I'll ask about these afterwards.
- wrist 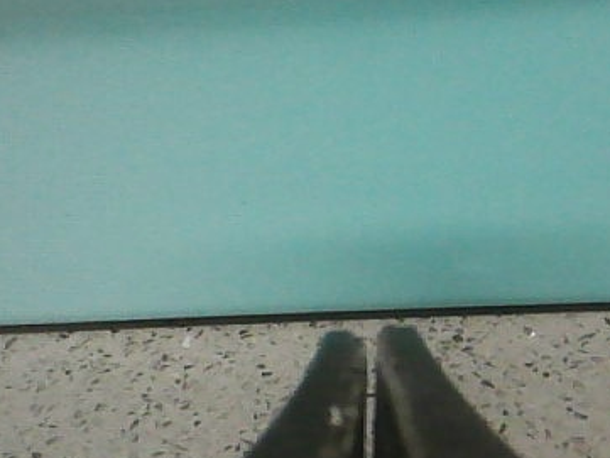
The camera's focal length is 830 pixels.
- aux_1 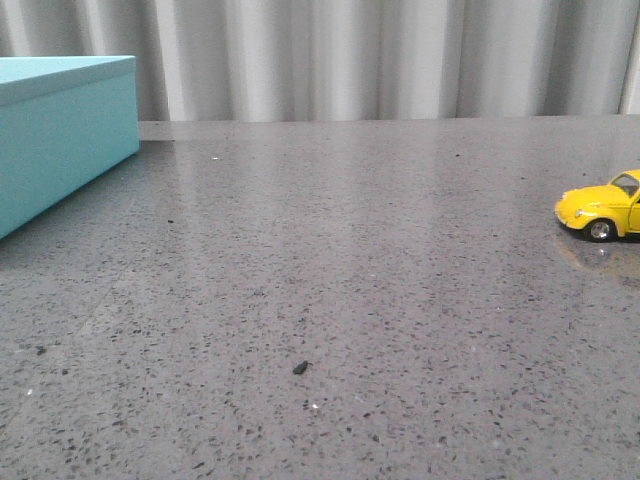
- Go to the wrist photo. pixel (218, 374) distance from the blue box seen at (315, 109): 2.8 inches
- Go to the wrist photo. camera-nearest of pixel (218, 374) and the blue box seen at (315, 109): the blue box seen at (315, 109)
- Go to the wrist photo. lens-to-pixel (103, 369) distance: 8.4 inches
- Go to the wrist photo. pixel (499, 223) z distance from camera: 7.6 inches
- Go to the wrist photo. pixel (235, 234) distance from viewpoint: 7.9 inches
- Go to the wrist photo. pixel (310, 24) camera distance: 6.6 inches
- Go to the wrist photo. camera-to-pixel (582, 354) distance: 7.9 inches
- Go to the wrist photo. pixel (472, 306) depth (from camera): 8.4 inches
